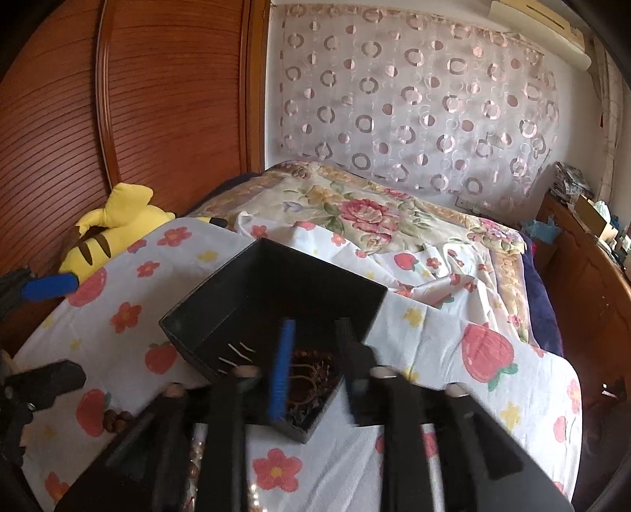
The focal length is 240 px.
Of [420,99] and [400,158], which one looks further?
[400,158]

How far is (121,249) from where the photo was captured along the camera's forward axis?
471 mm

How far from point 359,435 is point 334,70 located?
6.801ft

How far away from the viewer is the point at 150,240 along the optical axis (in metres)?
0.318

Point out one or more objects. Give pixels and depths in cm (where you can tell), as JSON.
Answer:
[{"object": "black open box", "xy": [221, 299], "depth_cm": 20.3}, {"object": "silver hair comb", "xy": [237, 351], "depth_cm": 19.3}, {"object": "yellow plush toy", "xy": [114, 220], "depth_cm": 46.1}, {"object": "wooden headboard", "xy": [118, 117]}]

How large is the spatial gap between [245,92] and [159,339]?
3.862 ft

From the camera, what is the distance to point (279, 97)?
171.6cm

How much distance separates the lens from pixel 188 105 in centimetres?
70.0

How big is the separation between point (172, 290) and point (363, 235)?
2.263 feet

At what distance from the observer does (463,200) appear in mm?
1618

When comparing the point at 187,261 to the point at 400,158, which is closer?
the point at 187,261

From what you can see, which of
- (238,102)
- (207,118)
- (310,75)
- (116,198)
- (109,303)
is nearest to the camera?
(109,303)

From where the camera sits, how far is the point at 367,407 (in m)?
0.072

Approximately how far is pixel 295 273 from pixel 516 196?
6.649 ft

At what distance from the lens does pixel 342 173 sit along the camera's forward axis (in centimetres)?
123.9

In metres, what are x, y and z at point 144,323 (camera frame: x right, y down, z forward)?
(-0.179, 0.061, 0.206)

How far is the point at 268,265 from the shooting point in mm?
231

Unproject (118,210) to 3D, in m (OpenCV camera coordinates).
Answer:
(-0.495, -0.141, 0.455)
